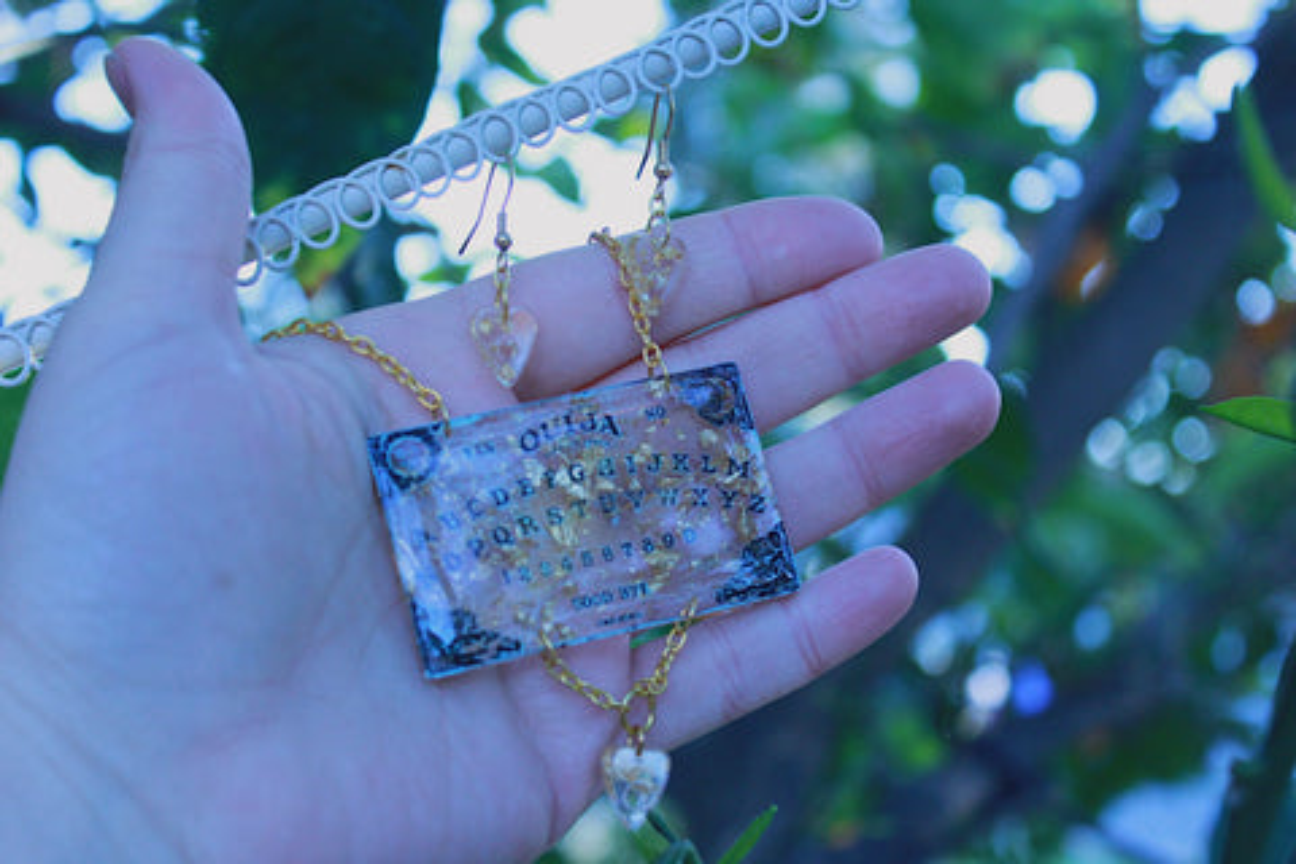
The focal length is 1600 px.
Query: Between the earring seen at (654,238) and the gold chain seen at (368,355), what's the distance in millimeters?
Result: 49 millimetres
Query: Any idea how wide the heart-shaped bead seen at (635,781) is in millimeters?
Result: 9 millimetres
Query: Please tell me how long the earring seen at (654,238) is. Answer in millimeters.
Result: 43 millimetres
